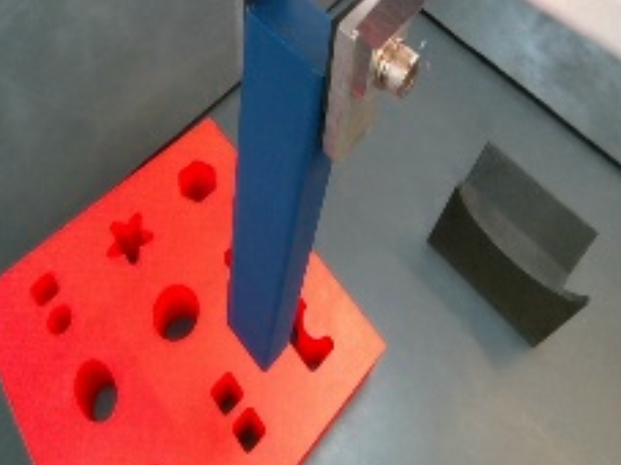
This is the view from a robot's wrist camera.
**Question:** Would a 10 cm slot accommodate the small dark grey curved holder widthwise? Return a boolean.
**Answer:** False

**Question:** Of the red board and the small dark grey curved holder, which has the smaller depth?
**Answer:** The red board

